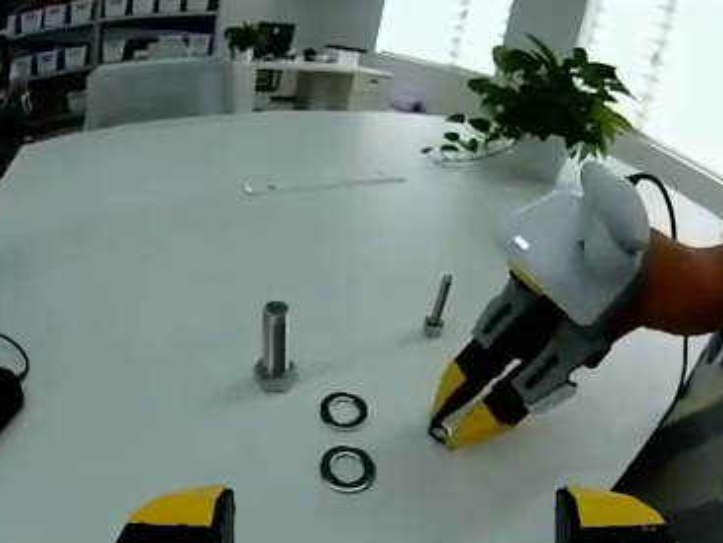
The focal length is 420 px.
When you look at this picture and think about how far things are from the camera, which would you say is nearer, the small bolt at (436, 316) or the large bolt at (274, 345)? The large bolt.
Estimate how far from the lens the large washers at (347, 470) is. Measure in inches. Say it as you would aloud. Ten inches.
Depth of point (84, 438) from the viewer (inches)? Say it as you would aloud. Nine inches.
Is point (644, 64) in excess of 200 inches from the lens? No.
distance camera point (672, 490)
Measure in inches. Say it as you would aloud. Ten inches.
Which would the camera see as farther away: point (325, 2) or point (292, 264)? Point (325, 2).
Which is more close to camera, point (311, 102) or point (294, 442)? Point (294, 442).
